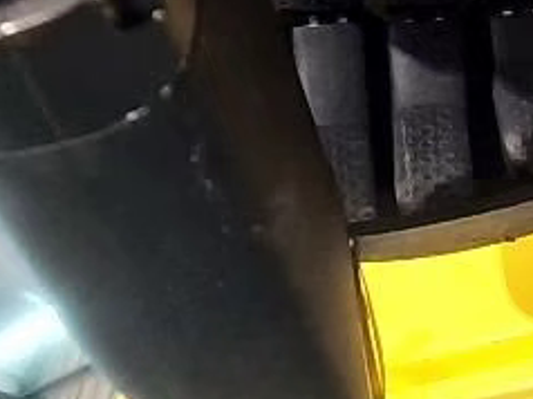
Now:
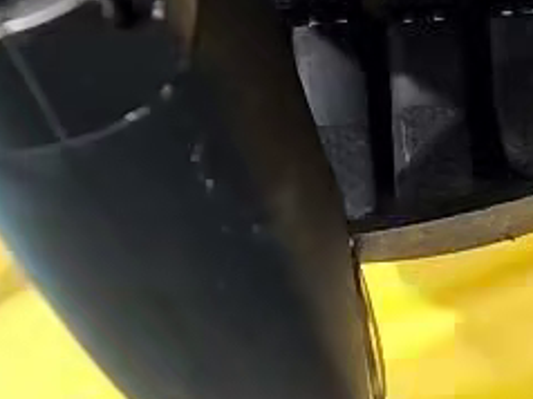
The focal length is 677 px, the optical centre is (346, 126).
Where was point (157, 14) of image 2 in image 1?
on the gripper
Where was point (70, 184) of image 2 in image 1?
on the gripper
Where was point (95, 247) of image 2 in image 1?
on the gripper
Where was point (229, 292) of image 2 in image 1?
on the gripper
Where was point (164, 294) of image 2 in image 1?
on the gripper
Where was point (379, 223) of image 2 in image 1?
on the gripper
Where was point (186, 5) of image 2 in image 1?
on the gripper
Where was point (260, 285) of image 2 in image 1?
on the gripper
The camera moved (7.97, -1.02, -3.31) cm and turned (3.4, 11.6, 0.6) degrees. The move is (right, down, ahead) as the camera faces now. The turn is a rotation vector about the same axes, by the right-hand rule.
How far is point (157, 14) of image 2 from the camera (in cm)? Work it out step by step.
Same point in image 1: it moves with the camera, so can't triangulate
Depth by eye ≈ 5.3 cm
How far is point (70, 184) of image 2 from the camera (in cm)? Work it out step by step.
Same point in image 1: it moves with the camera, so can't triangulate
Depth by eye ≈ 5.8 cm
